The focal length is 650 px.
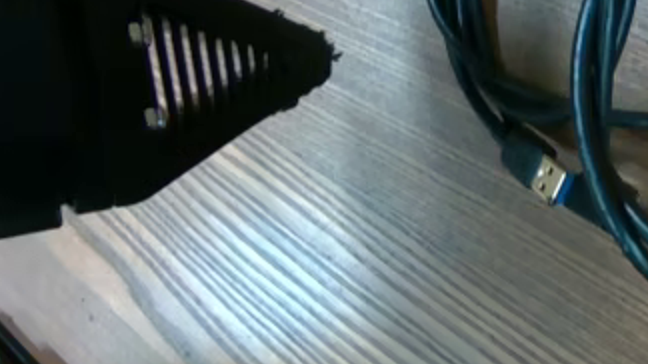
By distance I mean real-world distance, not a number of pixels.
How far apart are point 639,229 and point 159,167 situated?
128 millimetres

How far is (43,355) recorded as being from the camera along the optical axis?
46.4 cm

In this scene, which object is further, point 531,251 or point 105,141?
point 531,251

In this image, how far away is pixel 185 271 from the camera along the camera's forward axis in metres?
0.36

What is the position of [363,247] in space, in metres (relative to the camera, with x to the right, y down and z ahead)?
(0.018, 0.029, 0.285)

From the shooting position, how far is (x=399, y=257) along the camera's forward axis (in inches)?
10.73

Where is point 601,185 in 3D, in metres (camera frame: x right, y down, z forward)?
(0.075, 0.000, 0.167)

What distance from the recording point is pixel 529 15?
0.763 feet

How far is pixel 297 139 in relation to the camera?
0.31 meters

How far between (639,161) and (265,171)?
174 millimetres

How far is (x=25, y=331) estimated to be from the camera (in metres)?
0.48

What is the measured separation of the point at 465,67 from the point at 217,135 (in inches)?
4.07

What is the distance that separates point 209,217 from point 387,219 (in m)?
0.11

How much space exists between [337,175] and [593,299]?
12.4 cm

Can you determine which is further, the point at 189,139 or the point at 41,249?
the point at 41,249

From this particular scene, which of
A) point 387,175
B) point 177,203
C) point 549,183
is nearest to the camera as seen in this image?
point 549,183

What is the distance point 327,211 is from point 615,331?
0.14 m

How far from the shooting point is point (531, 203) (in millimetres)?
234

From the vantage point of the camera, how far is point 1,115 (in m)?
0.14

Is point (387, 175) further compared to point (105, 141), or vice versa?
point (387, 175)

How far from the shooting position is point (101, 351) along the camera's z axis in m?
0.42

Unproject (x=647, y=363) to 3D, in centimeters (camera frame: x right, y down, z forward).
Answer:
(11.2, 6.3, 20.7)

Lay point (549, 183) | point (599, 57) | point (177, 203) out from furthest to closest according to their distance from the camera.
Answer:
1. point (177, 203)
2. point (549, 183)
3. point (599, 57)
